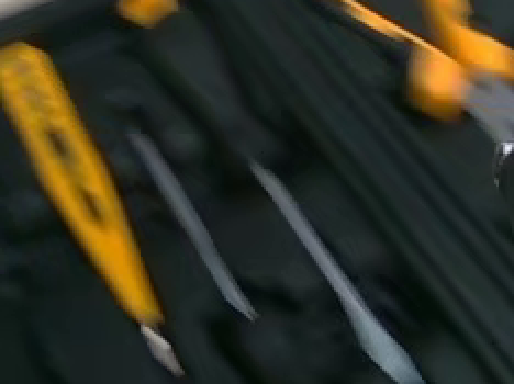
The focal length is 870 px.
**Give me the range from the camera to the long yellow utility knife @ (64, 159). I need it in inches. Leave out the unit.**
10.6

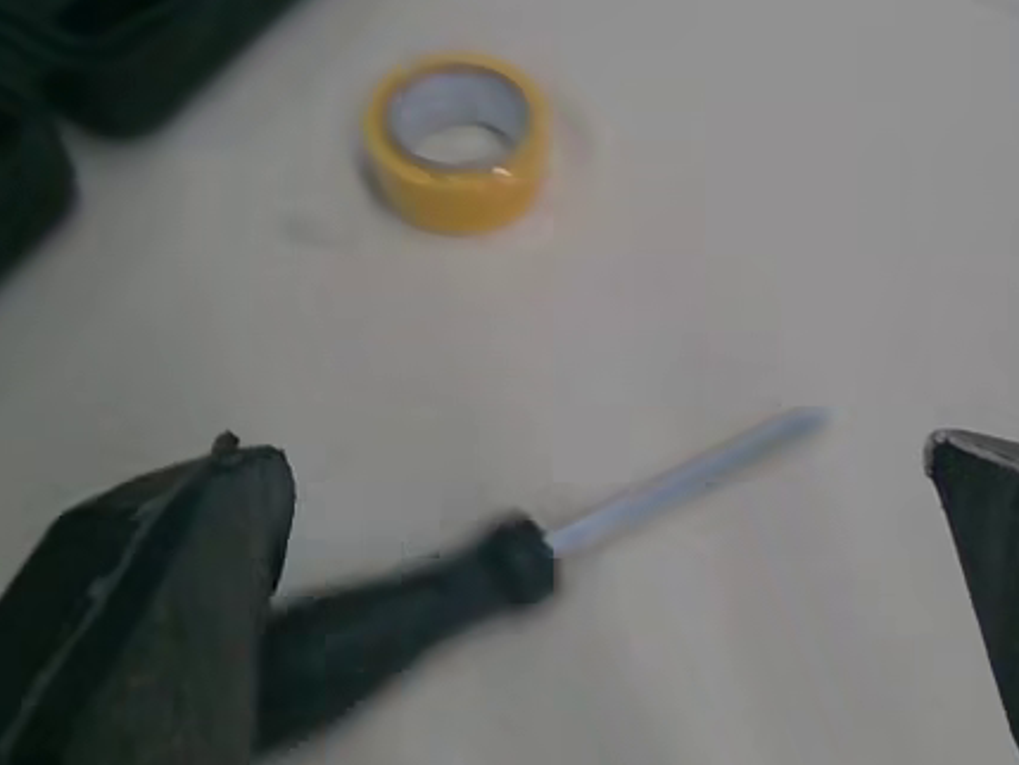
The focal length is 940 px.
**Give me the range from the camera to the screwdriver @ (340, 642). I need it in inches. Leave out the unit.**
6.9

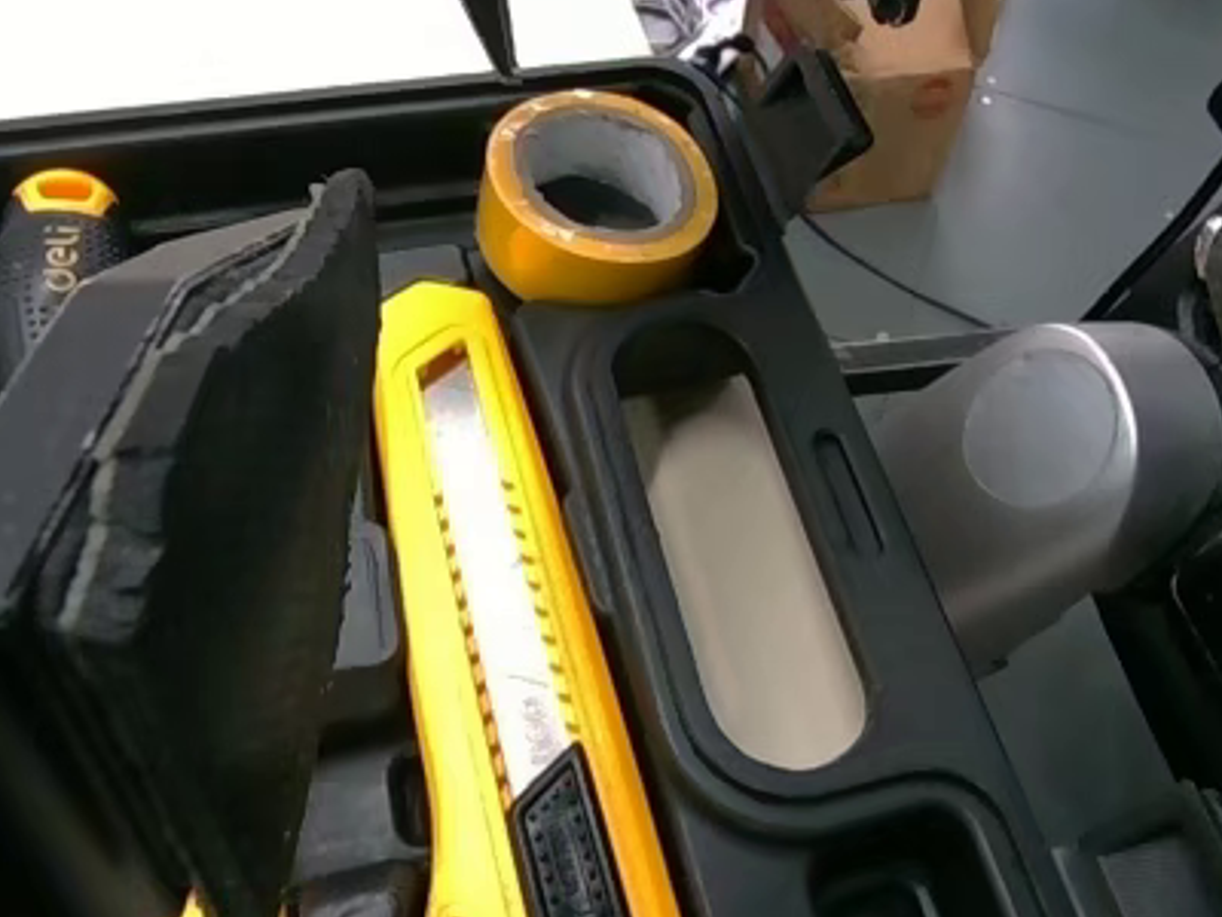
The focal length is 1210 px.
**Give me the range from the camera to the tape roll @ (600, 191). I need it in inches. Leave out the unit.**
10.2

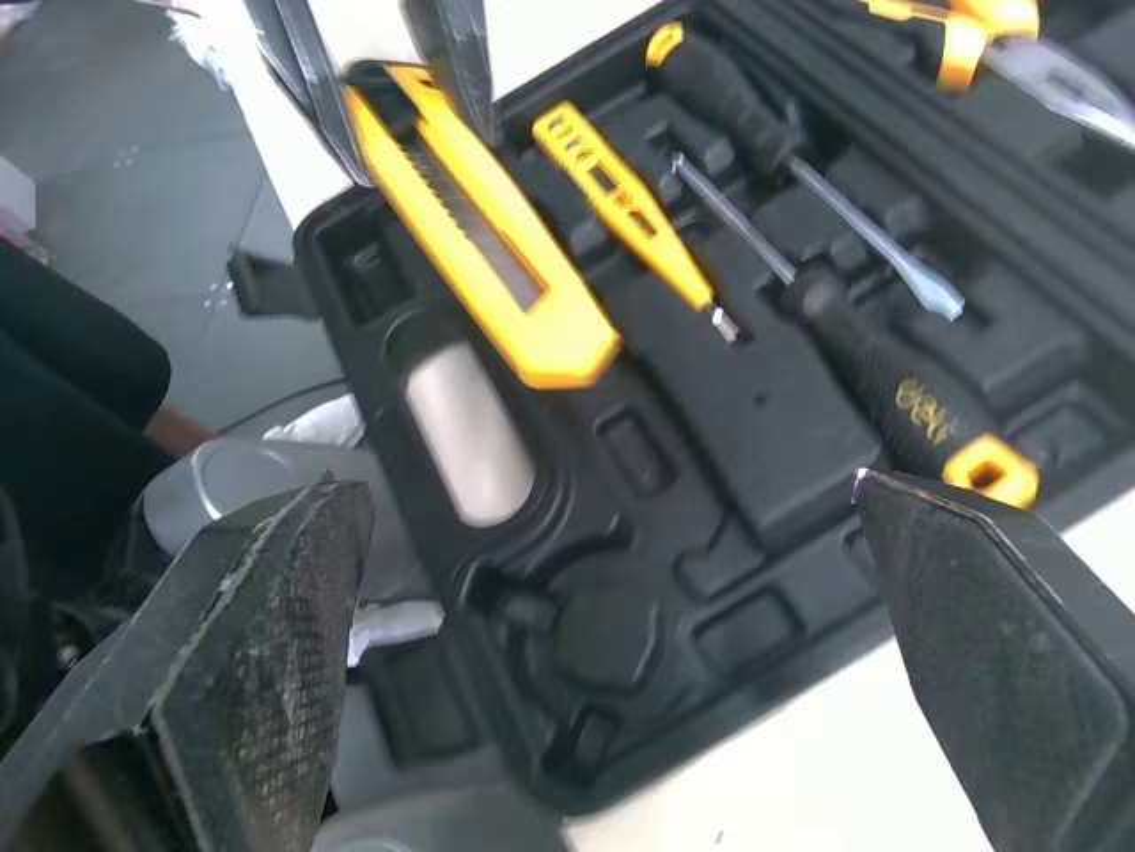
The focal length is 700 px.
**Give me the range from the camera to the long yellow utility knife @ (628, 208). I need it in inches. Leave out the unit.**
9.4

